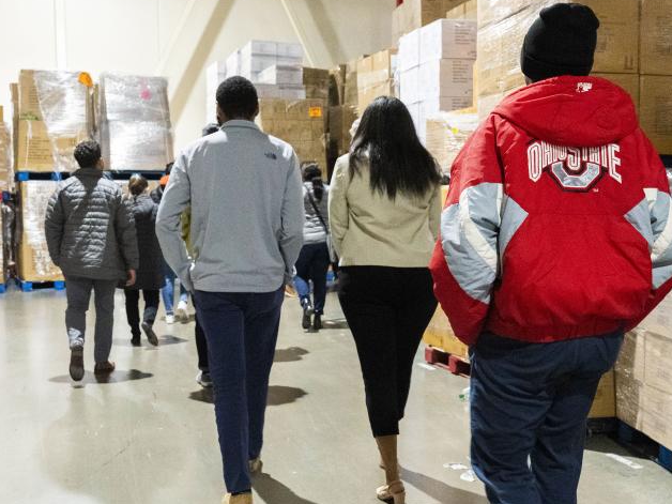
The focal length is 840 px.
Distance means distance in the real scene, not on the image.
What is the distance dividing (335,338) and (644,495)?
429cm

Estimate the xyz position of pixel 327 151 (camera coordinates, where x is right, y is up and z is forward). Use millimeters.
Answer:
(-108, 1419, 11953)

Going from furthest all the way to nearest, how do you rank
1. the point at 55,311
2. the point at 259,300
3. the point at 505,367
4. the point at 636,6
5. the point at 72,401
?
the point at 55,311 > the point at 72,401 > the point at 636,6 > the point at 259,300 > the point at 505,367

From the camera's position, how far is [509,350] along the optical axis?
213cm

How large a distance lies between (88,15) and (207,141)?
1078 centimetres

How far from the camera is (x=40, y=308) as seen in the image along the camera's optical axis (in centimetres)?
981

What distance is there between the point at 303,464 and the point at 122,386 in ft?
7.04

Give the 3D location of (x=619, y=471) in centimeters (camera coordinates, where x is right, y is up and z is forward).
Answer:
(137, -106, 400)

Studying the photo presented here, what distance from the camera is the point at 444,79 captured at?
744cm

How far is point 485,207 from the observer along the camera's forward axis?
2.10 metres

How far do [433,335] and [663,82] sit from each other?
262 centimetres

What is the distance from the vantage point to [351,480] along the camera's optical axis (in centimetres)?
391

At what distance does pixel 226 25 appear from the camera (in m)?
13.9

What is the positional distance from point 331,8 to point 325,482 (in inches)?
460

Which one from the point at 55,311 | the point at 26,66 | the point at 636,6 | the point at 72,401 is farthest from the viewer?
the point at 26,66

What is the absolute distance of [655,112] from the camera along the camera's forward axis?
4.47 m

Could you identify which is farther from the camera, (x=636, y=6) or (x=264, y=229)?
(x=636, y=6)

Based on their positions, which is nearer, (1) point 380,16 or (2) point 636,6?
(2) point 636,6

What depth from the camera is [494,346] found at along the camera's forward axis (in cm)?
217

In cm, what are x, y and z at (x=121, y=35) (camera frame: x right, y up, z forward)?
(-335, 338, 1340)

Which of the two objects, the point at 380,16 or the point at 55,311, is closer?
the point at 55,311

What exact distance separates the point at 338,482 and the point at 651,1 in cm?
296

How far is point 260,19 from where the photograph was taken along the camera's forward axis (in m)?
14.1
